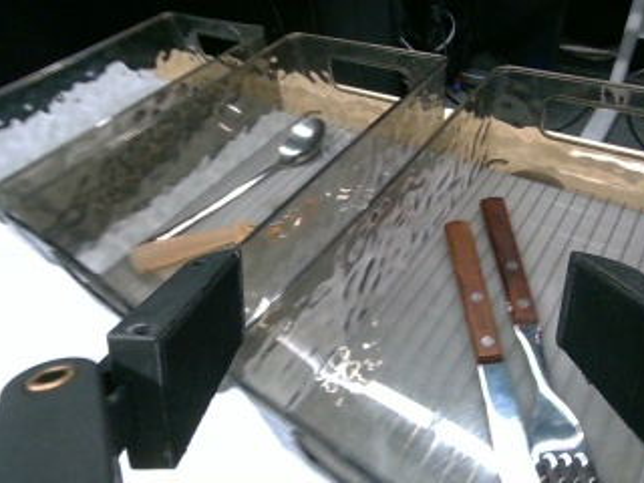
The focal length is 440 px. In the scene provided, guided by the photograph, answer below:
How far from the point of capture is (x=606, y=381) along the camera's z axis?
0.266 ft

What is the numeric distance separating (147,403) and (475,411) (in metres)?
0.180

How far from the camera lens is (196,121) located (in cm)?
34.7

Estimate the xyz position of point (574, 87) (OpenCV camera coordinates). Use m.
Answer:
(0.158, -0.096, 0.260)

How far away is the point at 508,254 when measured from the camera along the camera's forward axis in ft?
0.839

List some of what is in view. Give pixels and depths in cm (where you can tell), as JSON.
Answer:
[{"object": "bin", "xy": [636, 121]}, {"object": "spoon", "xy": [234, 198], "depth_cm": 36.0}, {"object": "utensils", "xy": [473, 296], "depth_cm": 23.9}]

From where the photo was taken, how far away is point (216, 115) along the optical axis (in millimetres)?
358

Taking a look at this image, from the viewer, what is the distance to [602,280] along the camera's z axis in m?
0.081

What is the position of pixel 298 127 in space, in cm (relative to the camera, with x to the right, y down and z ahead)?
(-1.9, -9.6, 37.2)

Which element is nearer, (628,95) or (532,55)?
(628,95)

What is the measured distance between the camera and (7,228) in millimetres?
396

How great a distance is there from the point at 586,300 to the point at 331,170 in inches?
6.74

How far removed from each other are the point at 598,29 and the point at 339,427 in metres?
1.975

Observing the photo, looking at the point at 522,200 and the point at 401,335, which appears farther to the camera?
the point at 522,200

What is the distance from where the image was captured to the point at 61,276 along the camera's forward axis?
1.106 feet

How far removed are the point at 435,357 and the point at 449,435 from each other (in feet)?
0.134

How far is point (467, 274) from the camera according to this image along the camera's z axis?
249 mm

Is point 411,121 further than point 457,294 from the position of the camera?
Yes
